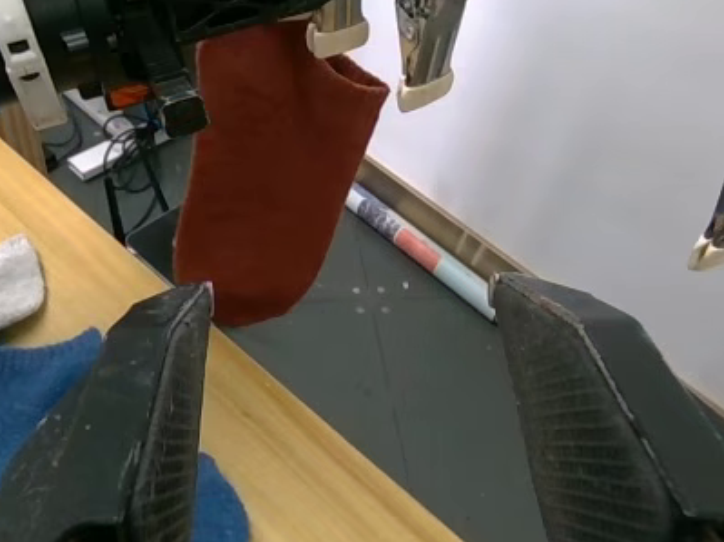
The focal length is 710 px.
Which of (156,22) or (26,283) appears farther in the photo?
(26,283)

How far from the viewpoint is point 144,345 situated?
7.8 cm

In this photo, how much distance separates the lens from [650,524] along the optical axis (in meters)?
0.064

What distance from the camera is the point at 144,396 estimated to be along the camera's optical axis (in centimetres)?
7.0

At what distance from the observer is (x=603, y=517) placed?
0.072 m

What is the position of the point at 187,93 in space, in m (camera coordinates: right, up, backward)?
(-0.051, 0.053, -0.203)

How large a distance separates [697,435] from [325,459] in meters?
0.297

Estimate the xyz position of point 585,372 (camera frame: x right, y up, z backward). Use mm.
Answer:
(23, -10, -76)

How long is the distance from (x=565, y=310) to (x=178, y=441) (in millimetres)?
47

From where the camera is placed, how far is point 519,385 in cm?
9.8

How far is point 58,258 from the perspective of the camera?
40.7 cm

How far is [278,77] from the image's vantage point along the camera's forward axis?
0.984 feet

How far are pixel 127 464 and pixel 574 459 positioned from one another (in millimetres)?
46

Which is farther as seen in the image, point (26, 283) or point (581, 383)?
point (26, 283)

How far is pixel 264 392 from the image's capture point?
36.9 cm

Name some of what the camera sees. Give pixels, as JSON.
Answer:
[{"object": "red sock", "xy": [267, 182]}]

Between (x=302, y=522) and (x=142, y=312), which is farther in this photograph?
(x=302, y=522)

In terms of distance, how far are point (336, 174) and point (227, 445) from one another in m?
0.144
